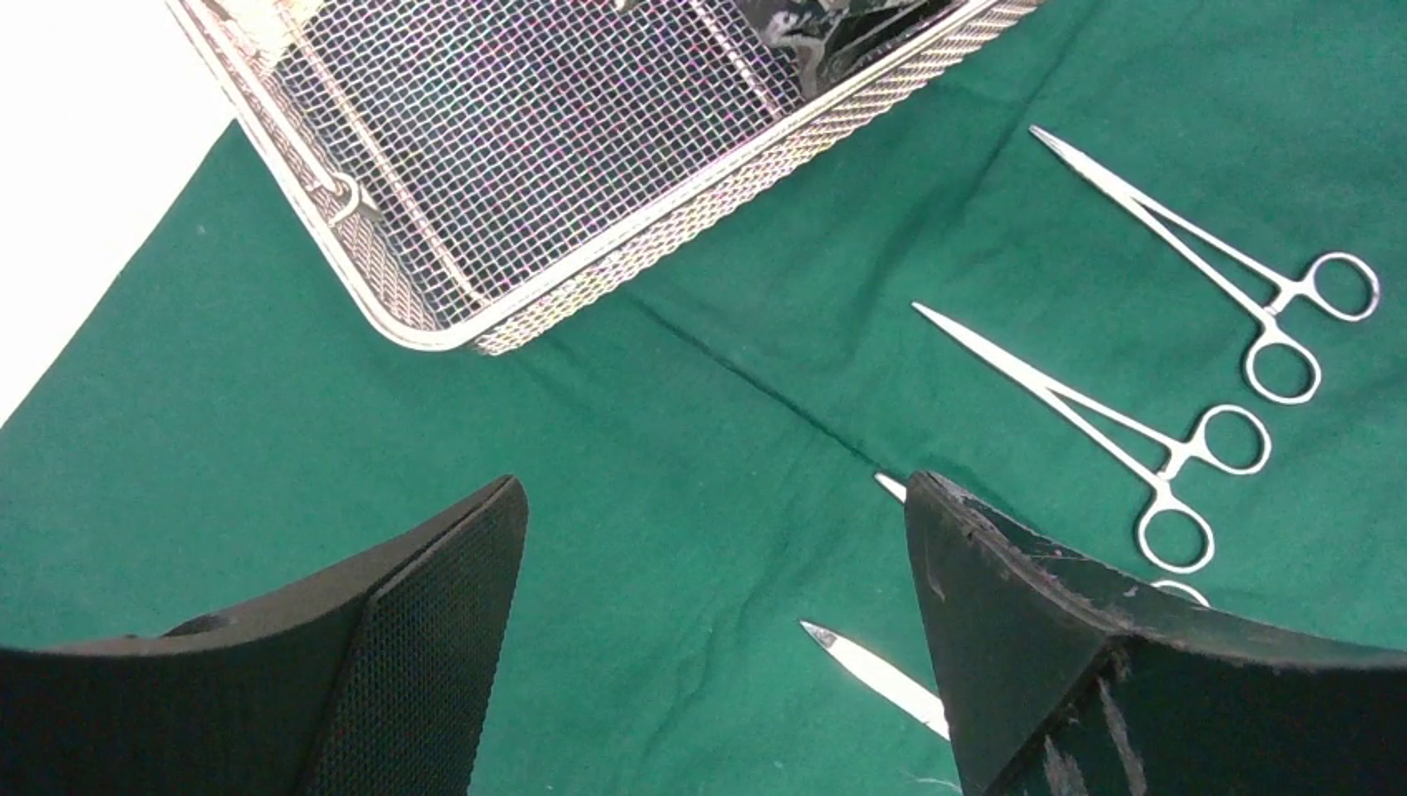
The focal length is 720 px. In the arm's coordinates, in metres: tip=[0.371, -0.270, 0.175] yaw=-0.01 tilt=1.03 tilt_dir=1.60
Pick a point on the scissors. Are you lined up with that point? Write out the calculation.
Scissors: at (1291, 289)
Spot straight below the gripper: (736, 501)
Error right in the picture ≈ 0.237 m
Error up in the picture ≈ 0.089 m
Picture right, in the arm's axes = (cos(yaw), sin(yaw)) = (cos(-0.01), sin(-0.01)) = (1.000, -0.010)
Picture up, in the arm's axes = (-sin(yaw), cos(yaw)) = (0.010, 1.000)
Move = error right · picture right + error up · picture up = 0.237 · (1.000, -0.010) + 0.089 · (0.010, 1.000) = (0.238, 0.087) m
New position = tip + move = (0.371, -0.270) + (0.238, 0.087) = (0.609, -0.183) m
Length of the move = √(0.238² + 0.087²) = 0.253 m
Lined up (within 0.02 m)? 0.253 ≥ 0.02, so no
